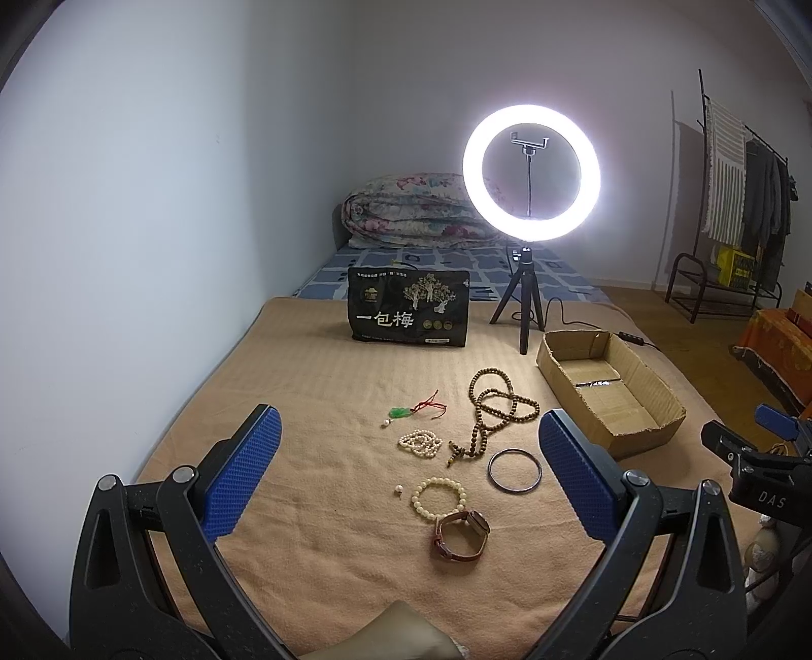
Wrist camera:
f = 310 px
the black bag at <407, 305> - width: 143 mm.
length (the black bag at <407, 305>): 232 mm.
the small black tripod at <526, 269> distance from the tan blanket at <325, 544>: 563 mm.
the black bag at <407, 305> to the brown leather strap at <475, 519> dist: 406 mm.
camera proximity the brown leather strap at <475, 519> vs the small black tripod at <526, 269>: The brown leather strap.
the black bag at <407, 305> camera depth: 598 mm.
